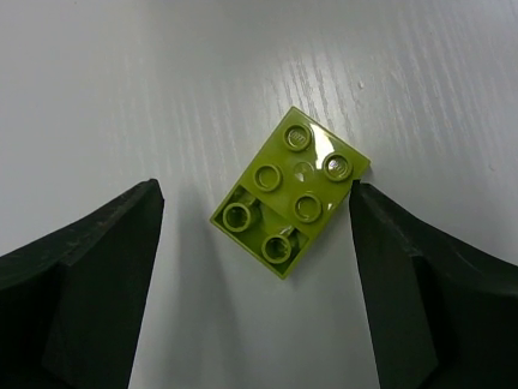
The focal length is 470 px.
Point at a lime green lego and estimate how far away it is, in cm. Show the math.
Position in the image: (279, 205)
Endpoints: (247, 250), (331, 134)
Span in pixels = sqrt((331 - 247)**2 + (250 - 134)**2) = 143 px
Actual span ~ 4.8 cm
Distance = focal length * actual span / span in pixels = 470 * 4.8 / 143 = 15.8 cm
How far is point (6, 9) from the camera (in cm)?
19.6
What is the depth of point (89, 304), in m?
0.096
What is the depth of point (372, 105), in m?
0.166
